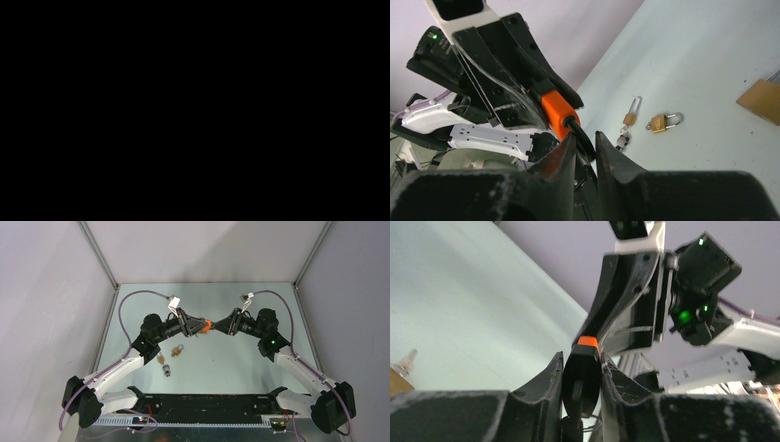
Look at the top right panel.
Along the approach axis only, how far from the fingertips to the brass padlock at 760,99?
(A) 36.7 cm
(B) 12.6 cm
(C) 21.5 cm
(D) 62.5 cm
(B) 12.6 cm
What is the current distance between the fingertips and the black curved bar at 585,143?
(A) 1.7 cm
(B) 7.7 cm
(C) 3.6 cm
(A) 1.7 cm
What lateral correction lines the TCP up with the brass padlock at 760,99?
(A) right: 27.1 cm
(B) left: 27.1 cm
(A) right: 27.1 cm
